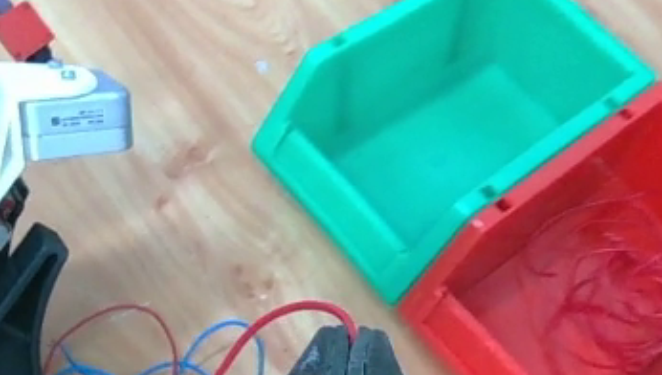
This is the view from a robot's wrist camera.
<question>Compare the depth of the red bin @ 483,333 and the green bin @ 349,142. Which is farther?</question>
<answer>The green bin</answer>
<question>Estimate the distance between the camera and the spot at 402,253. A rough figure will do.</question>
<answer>16 in</answer>
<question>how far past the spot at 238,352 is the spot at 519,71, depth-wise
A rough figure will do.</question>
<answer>3 in</answer>
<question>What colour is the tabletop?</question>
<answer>The tabletop is a light brown wood colour.</answer>
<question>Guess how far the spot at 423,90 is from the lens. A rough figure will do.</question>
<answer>20 in</answer>
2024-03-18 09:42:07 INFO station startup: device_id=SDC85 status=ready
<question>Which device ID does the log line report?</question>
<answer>SDC85</answer>
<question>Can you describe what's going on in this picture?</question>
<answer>Two open plastic bins, one green and one red, sit side by side on a wooden surface. The green one looks empty while the red one holds thin red wires, and a dark gripper at the bottom edge appears to be holding another red wire. Blue wire and some white and black equipment can be seen towards the left.</answer>
